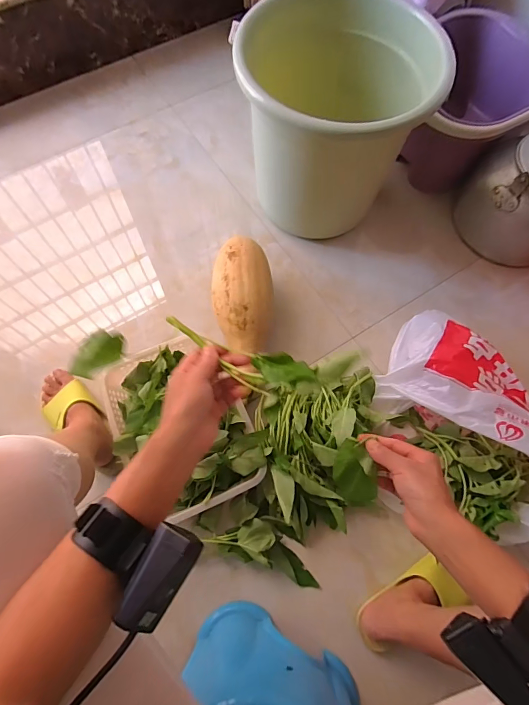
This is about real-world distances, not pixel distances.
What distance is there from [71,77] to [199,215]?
0.586 metres

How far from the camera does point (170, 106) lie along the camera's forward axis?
1.039 m

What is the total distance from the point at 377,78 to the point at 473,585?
0.853 m

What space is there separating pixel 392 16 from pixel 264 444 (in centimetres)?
76.3

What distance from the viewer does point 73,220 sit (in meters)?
2.292

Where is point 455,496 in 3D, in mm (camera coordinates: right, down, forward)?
(320, 243, 636)

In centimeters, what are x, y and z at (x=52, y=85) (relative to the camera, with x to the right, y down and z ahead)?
(-56.8, -71.0, 102.5)

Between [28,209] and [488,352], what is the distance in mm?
2360

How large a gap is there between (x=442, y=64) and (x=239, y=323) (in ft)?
1.739

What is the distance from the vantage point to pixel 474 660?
0.902ft

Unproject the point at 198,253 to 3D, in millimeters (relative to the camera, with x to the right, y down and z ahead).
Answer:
(-148, -219, 852)

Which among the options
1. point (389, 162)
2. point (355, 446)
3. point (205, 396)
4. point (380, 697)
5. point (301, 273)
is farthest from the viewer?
point (301, 273)

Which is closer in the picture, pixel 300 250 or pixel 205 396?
pixel 205 396

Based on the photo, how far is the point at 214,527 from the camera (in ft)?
2.070

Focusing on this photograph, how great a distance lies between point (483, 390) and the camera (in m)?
0.624

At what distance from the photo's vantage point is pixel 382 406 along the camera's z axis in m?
0.715

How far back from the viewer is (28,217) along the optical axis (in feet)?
7.012

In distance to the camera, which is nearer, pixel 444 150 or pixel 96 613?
pixel 96 613

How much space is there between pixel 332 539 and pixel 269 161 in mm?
716

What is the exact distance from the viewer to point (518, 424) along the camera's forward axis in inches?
22.88

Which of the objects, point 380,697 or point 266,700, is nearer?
point 266,700

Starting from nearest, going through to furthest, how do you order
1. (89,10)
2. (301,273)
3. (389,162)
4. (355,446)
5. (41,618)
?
1. (41,618)
2. (355,446)
3. (389,162)
4. (301,273)
5. (89,10)

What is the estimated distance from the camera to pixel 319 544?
25.81 inches
